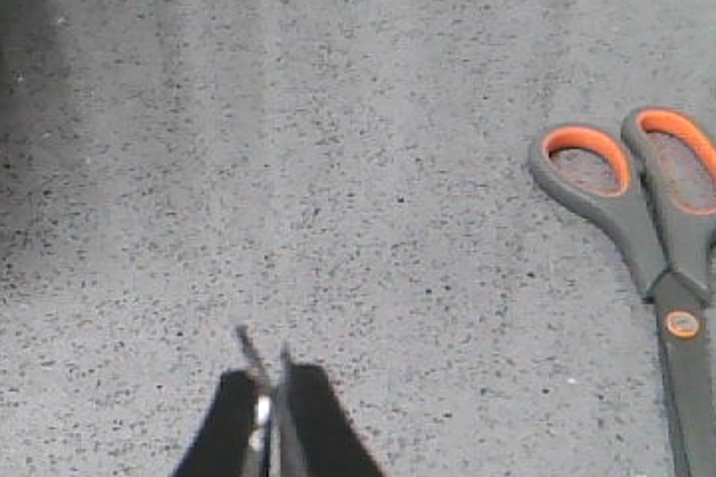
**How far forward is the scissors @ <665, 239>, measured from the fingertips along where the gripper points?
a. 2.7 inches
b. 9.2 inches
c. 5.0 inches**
b

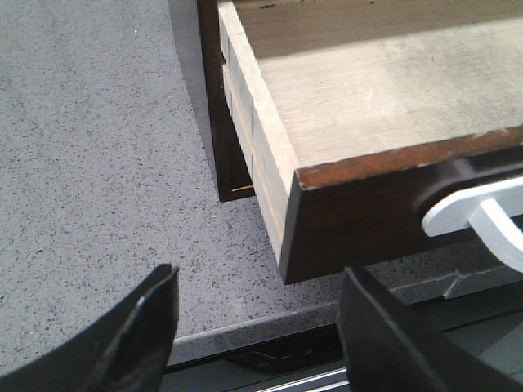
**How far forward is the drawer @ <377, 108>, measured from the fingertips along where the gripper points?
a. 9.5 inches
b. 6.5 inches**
b

